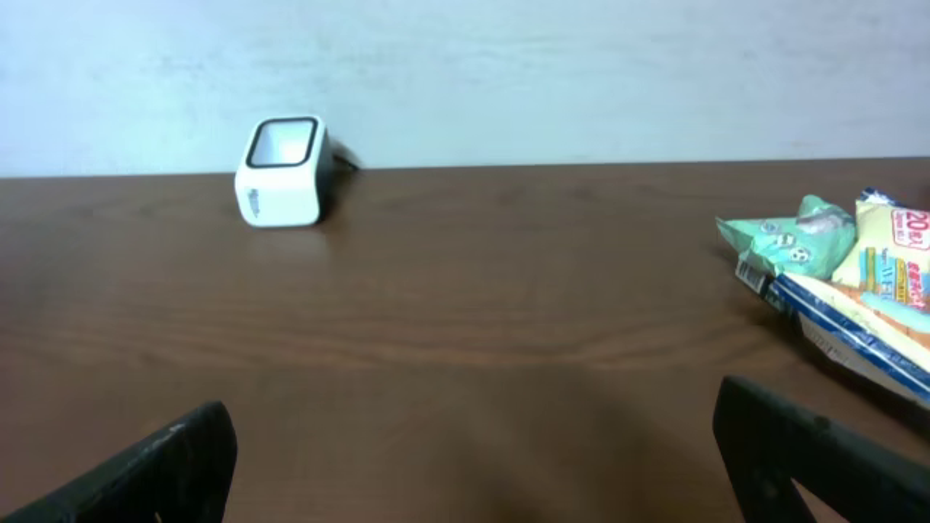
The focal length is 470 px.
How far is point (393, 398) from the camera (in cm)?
33.1
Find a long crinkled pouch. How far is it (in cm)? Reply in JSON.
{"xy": [802, 244], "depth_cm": 36.4}
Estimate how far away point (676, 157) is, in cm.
60.8
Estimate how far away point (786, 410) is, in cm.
7.6
